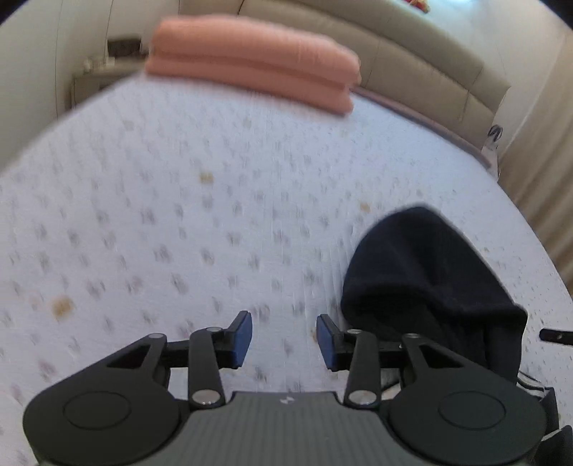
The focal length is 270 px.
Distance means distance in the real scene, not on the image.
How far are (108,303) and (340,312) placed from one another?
0.684 feet

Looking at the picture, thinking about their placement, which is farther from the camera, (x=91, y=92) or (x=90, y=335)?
(x=91, y=92)

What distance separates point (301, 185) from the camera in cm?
37.2

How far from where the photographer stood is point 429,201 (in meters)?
0.502

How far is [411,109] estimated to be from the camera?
3.608ft

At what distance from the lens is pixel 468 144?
3.913 ft

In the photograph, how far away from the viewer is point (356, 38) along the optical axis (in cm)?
88.4

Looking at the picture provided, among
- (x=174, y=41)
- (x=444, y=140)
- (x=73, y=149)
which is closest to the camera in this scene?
(x=73, y=149)

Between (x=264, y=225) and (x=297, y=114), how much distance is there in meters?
0.410

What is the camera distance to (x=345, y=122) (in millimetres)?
661

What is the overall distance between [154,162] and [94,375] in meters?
0.317

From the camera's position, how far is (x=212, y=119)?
1.437 feet

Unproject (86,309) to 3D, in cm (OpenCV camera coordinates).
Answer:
(-16.2, 4.8, 16.9)

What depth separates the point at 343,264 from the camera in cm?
29.4

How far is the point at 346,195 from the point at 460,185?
21.58 inches

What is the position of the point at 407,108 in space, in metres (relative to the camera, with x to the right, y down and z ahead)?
(0.596, -0.702, 1.090)

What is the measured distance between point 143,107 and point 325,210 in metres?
0.399

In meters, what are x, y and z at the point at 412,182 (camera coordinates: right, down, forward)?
(0.278, -0.151, 0.534)

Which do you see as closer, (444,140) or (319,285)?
(319,285)

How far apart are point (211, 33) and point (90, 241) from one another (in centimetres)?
61.3

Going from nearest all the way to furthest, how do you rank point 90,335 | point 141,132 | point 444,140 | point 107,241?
point 90,335 < point 107,241 < point 141,132 < point 444,140

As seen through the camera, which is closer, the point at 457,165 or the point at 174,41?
the point at 174,41

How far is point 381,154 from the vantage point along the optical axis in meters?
0.580
